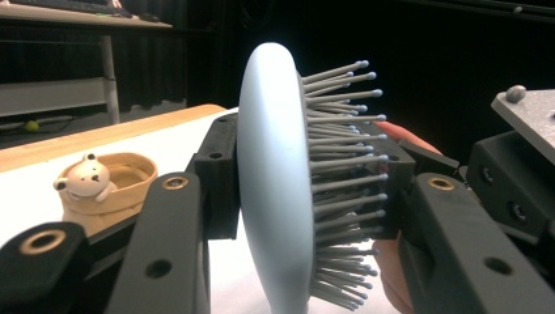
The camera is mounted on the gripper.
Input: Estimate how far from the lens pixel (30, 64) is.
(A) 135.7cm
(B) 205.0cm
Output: (A)
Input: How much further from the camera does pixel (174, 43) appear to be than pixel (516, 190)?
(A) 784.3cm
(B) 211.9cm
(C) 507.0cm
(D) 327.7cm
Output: (B)
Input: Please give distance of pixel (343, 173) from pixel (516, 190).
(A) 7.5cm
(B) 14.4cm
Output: (A)
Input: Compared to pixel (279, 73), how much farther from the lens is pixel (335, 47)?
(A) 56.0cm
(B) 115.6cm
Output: (B)
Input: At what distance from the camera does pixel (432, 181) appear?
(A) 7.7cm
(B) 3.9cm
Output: (A)
